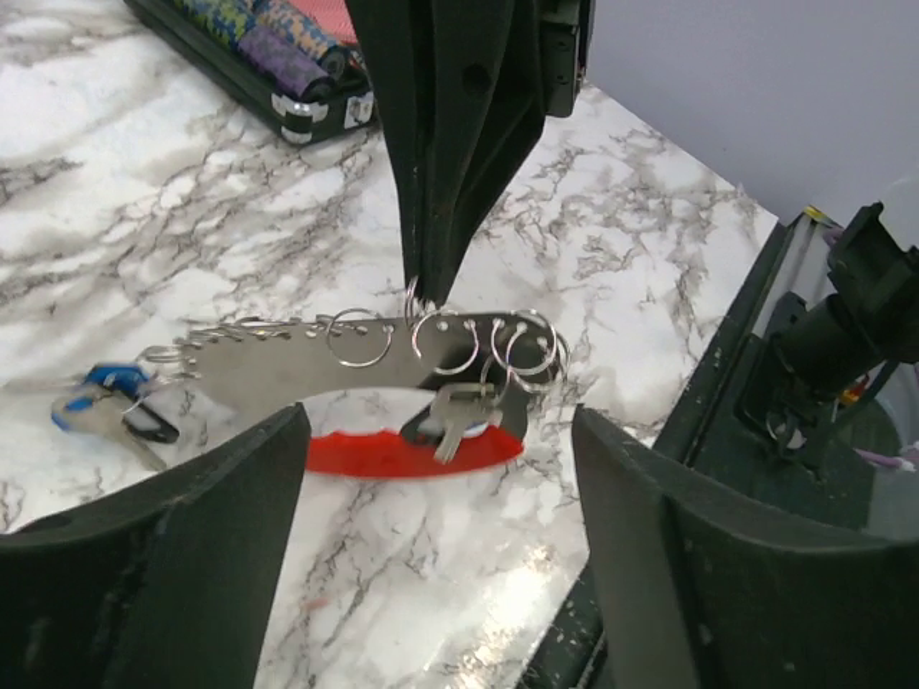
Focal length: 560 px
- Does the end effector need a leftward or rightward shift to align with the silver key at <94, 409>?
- Left.
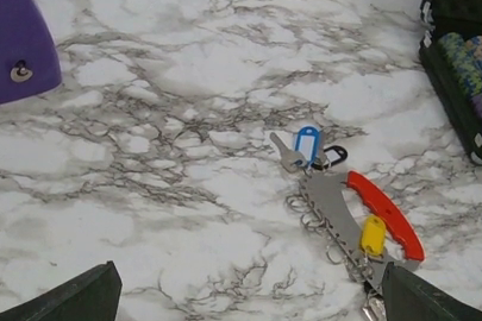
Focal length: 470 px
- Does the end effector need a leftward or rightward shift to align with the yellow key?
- Right.
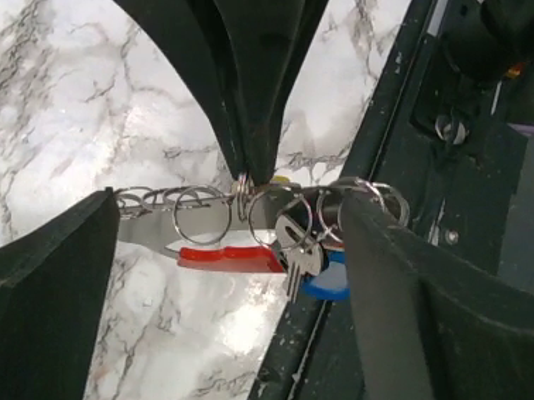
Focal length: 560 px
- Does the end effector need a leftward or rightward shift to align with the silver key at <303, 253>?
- Right.
